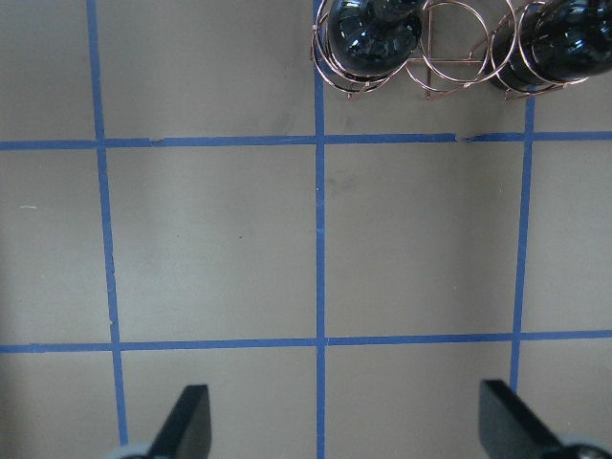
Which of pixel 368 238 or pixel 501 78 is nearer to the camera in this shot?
pixel 501 78

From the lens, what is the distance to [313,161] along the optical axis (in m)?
0.50

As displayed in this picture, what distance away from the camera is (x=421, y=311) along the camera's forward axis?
53.2cm

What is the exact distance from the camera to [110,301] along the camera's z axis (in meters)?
0.52

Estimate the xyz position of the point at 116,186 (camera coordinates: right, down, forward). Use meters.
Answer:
(-0.222, -0.045, 0.500)

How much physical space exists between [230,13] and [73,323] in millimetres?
400

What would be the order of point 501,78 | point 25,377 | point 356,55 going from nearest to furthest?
1. point 356,55
2. point 501,78
3. point 25,377

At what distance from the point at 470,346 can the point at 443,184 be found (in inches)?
8.02

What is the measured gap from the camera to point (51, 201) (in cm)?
50.1

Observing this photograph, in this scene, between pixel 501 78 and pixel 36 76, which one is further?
pixel 36 76

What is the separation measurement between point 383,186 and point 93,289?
1.181 feet

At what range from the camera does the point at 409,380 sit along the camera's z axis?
54.6 centimetres

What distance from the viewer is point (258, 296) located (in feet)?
1.72

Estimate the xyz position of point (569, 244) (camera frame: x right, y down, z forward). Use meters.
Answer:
(0.306, 0.021, 0.524)

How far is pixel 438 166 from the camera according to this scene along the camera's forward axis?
0.51 meters

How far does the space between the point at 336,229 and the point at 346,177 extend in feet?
0.20

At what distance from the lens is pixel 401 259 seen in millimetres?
522

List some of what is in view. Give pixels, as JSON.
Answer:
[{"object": "basket", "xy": [449, 67]}]
